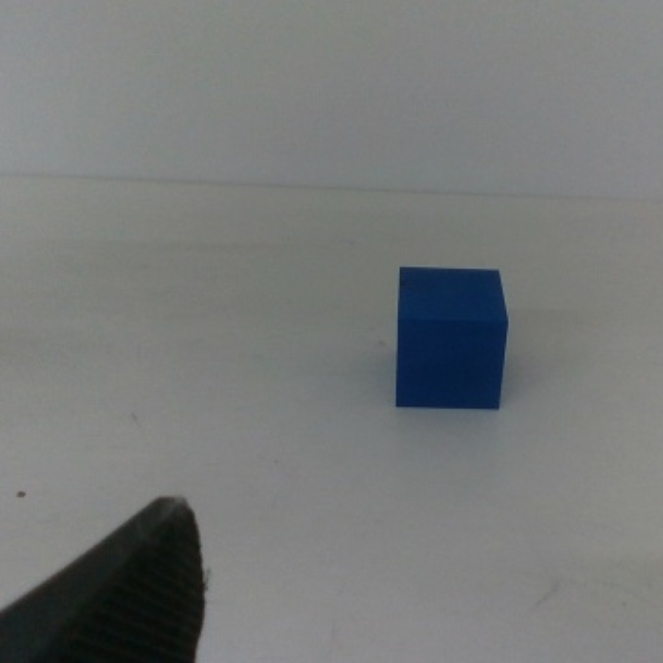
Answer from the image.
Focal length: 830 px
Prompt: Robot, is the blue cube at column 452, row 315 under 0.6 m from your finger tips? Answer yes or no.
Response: yes

